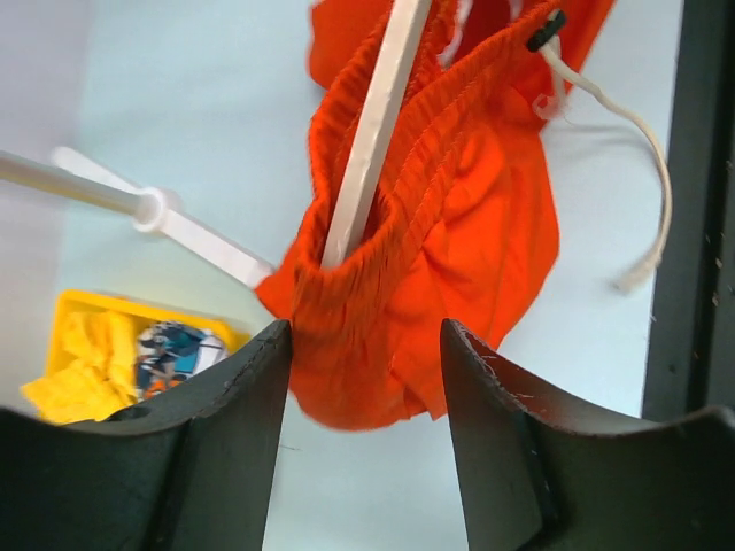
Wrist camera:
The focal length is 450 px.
**Question:** For this image, determine the depth of the spot at column 30, row 388. Use cm.
**Answer:** It's about 47.3 cm away.

**Question:** I'm trying to tell which is farther from the camera, the spot at column 479, row 406 or the spot at column 586, row 93.
**Answer:** The spot at column 586, row 93 is more distant.

**Question:** Which one is less deep in the scene, the spot at column 129, row 47 or the spot at column 271, row 444?
**Answer:** The spot at column 271, row 444 is the nearer one.

**Question:** What is the depth value of the spot at column 224, row 189 in cm?
**Answer:** I'd estimate 51.6 cm.

